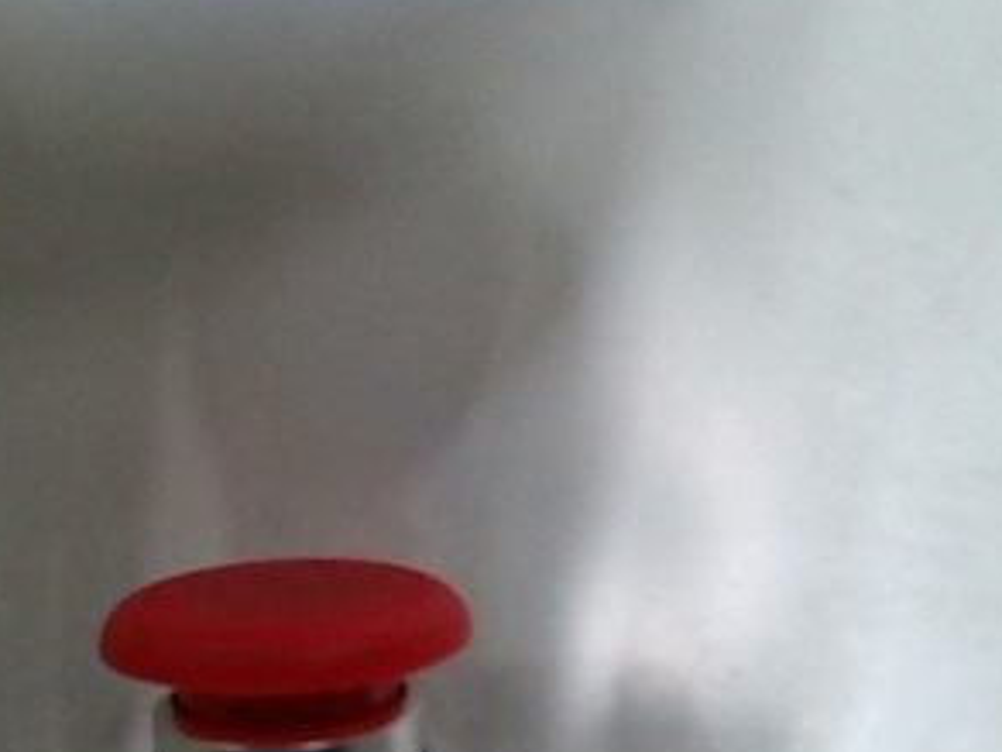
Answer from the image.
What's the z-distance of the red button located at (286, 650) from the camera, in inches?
I'd estimate 5.3in.

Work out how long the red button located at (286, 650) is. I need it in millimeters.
around 37mm

